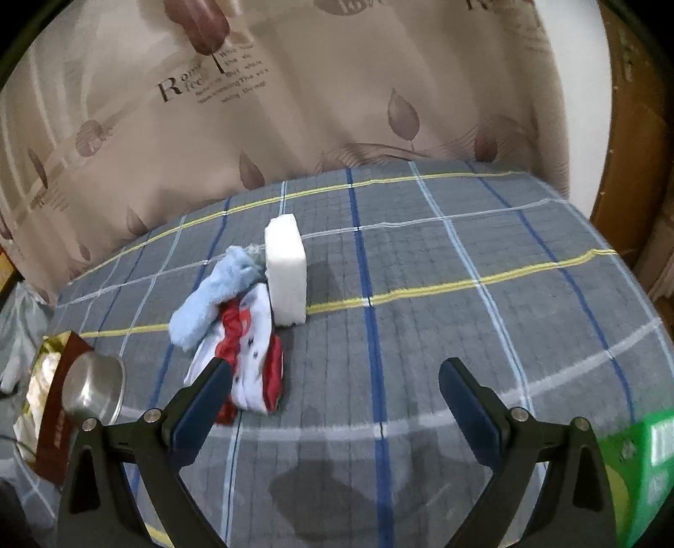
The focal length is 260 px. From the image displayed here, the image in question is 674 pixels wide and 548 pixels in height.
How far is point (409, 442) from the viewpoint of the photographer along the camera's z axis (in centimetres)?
13.4

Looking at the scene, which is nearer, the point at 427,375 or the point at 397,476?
the point at 397,476

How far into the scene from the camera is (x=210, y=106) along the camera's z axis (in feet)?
0.957

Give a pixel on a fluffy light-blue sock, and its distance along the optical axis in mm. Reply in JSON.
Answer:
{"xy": [211, 299], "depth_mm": 204}

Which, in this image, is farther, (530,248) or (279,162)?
(279,162)

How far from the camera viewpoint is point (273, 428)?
6.21 inches

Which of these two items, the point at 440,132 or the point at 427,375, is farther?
the point at 440,132

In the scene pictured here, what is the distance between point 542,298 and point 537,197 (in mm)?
194

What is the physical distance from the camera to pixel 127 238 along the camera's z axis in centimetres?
44.0

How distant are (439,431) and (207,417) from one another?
13.2 cm

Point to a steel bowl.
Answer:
[95,390]

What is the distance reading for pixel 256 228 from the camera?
1.132 feet

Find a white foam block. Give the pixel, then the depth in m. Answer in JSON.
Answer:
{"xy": [287, 270], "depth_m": 0.175}

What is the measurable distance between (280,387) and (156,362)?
0.158 meters

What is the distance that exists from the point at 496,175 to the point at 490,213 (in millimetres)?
131

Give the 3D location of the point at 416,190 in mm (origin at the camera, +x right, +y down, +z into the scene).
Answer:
(114, -133, 333)

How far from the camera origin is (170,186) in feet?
1.253

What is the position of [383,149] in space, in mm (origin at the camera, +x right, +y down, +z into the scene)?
(80, -224, 380)

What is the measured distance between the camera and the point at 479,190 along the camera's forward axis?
1.016 feet

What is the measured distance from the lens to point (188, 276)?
12.19 inches
